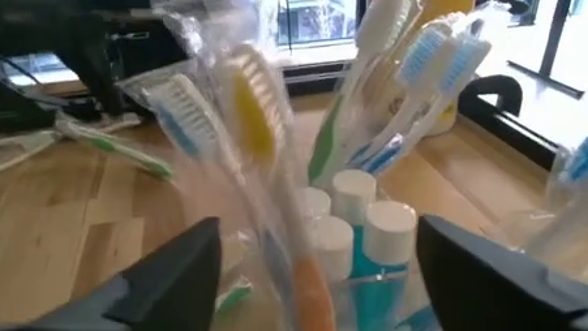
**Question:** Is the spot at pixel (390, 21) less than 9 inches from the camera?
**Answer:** yep

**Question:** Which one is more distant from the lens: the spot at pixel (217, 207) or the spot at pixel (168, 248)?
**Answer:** the spot at pixel (217, 207)

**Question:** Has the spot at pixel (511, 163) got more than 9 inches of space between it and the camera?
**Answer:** yep

